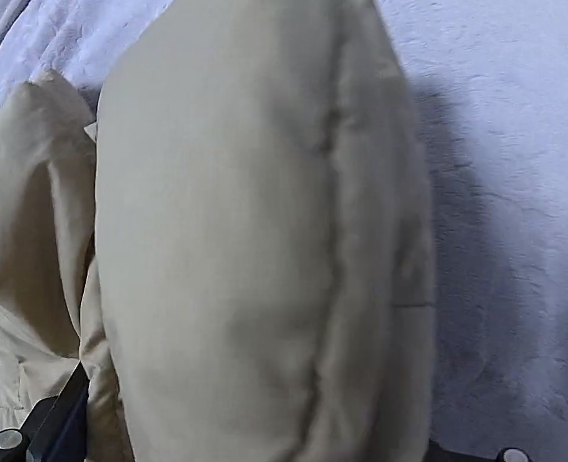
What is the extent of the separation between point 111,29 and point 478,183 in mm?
208

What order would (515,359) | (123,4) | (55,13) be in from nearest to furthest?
(515,359) < (123,4) < (55,13)

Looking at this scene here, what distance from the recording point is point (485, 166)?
0.094 m

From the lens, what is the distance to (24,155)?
0.334ft

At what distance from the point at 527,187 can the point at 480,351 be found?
44mm

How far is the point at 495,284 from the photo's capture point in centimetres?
9.1

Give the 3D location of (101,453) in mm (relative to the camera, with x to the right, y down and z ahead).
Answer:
(-47, 60, 83)

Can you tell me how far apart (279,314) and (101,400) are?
6.2 centimetres

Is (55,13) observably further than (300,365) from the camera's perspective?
Yes

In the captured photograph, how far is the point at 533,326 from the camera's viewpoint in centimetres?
8.3

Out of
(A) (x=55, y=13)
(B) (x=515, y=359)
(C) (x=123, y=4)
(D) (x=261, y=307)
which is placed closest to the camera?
(D) (x=261, y=307)

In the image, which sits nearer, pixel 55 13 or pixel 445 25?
pixel 445 25

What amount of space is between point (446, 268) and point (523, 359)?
0.110ft

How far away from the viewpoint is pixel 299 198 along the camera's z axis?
0.057m

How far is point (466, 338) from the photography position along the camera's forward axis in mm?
93

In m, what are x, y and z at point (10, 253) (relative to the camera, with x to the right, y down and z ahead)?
(-0.086, 0.006, 0.100)

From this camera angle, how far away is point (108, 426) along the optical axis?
8.4cm

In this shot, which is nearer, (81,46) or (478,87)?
(478,87)

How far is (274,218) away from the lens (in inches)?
2.22

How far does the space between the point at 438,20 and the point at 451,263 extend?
73 mm

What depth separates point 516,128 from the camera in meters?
0.089

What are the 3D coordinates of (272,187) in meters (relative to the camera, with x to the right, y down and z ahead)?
(-0.002, -0.006, 0.056)
